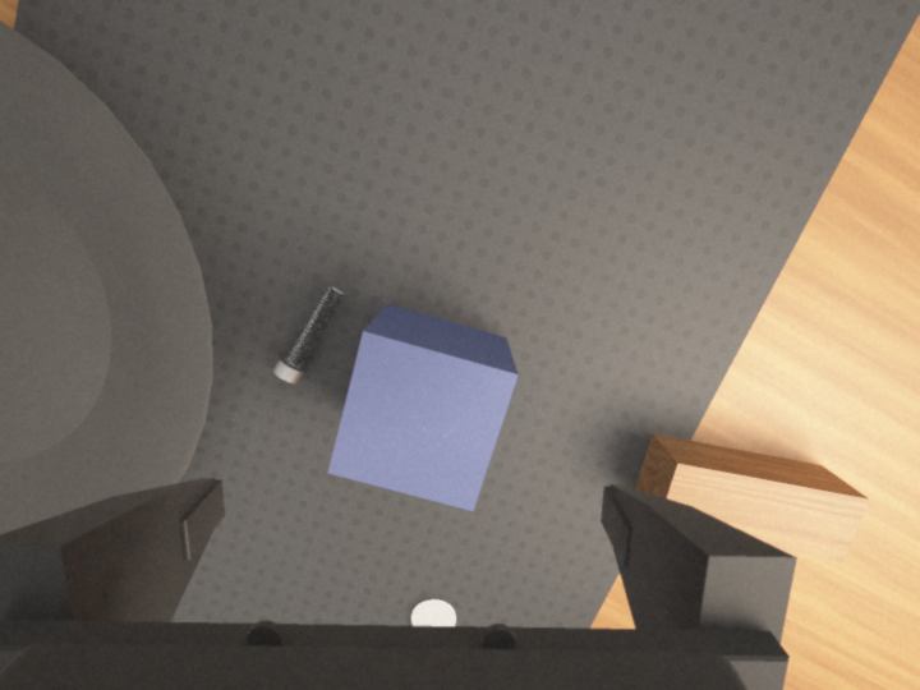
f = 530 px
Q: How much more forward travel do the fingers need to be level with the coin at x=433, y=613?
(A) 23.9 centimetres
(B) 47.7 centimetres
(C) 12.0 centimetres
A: (C) 12.0 centimetres
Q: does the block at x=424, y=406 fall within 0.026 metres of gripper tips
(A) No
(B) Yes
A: (A) No
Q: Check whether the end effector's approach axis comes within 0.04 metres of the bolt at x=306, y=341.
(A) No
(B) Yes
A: (A) No
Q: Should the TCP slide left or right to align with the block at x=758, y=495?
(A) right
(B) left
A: (A) right
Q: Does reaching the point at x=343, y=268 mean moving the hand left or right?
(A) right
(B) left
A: (B) left
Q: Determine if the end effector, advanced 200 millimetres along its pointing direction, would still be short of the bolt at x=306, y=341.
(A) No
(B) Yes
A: (A) No
